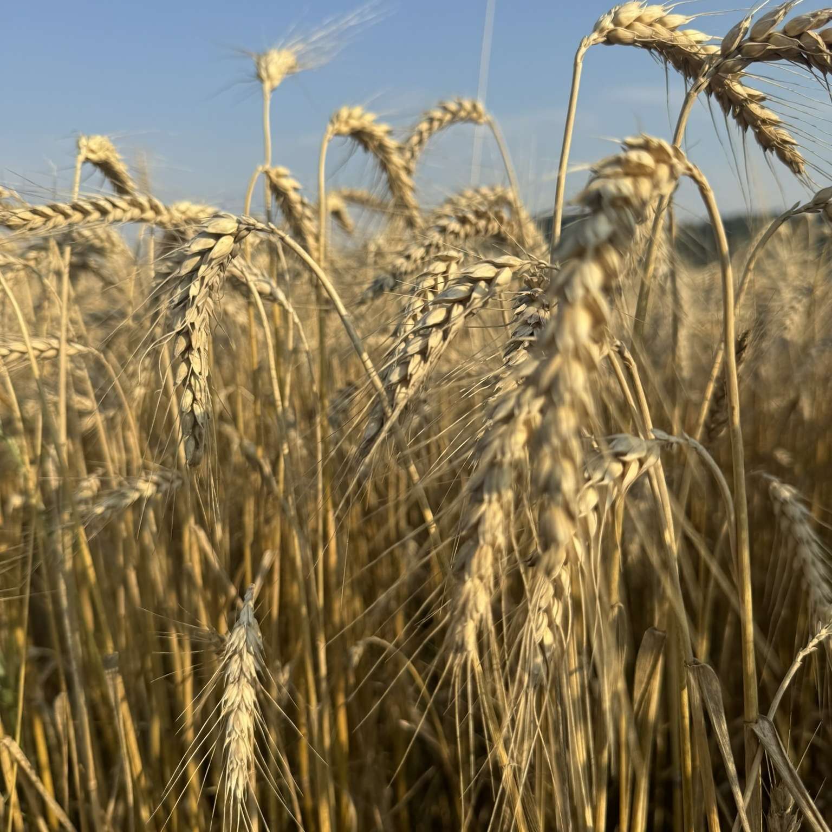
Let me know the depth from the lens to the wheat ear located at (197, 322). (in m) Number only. 0.400
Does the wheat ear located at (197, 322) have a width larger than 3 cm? No
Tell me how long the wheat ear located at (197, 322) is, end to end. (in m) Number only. 0.085
